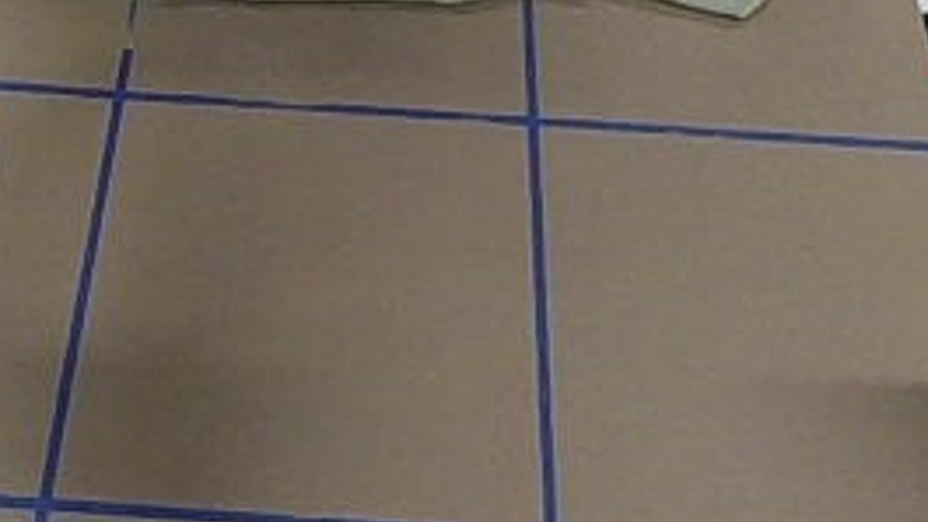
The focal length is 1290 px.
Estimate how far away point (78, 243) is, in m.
1.16
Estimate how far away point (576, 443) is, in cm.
104.9
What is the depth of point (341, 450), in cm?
104.6
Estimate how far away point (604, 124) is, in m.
1.23
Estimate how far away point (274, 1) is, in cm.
131.7
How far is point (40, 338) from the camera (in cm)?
110.6
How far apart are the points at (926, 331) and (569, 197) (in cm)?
32.0
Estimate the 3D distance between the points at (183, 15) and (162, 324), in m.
0.35
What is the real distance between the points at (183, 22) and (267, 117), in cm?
14.6
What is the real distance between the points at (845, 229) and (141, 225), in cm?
63.6
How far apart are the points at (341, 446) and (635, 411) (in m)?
0.24
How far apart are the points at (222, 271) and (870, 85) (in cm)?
65.9
